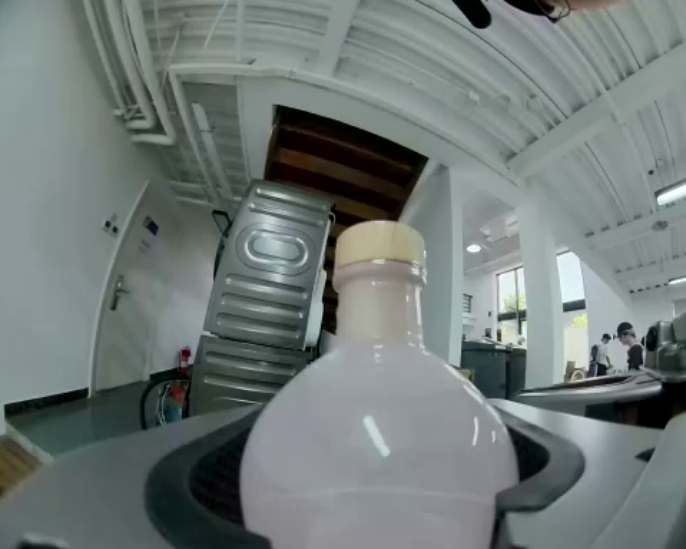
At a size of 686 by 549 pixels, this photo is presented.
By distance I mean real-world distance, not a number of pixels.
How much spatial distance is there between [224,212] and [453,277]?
270.5cm

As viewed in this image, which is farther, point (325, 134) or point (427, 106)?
point (325, 134)

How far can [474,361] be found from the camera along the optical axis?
4.011ft

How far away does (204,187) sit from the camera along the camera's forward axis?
2.294 m

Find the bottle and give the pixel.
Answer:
(377, 473)

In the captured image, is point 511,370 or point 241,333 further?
point 511,370

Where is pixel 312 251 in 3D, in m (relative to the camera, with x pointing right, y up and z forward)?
(-0.154, 0.117, 1.114)

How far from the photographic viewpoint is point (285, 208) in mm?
1135

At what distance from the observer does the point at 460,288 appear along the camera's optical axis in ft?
4.049

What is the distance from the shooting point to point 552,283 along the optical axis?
4.005 ft

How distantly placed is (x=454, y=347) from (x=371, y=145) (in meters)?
1.657

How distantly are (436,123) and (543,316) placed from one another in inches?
64.87

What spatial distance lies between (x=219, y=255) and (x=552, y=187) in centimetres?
276.4

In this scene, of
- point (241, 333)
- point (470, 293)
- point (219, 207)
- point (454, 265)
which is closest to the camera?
point (241, 333)

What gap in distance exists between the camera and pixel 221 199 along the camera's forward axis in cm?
250.2

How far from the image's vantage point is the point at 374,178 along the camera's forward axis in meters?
1.861

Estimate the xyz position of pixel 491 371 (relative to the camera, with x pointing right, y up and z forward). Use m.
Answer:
(1.074, -0.703, 1.248)

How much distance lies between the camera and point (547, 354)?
1.096 meters
